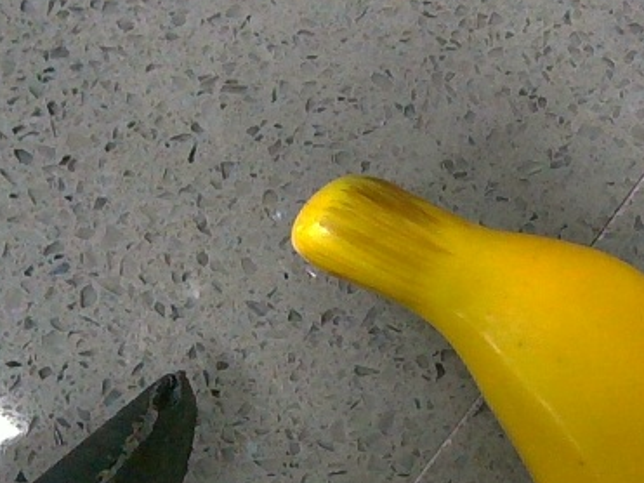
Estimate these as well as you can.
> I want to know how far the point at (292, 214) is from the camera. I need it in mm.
Estimated at 128 mm.
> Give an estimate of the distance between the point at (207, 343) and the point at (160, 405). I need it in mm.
About 29 mm.
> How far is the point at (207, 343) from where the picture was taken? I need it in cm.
It's roughly 12.3 cm from the lens.
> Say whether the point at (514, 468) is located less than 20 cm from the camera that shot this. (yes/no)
yes
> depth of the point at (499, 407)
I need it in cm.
That's 10.8 cm.
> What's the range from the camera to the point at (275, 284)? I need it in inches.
Roughly 4.9 in.
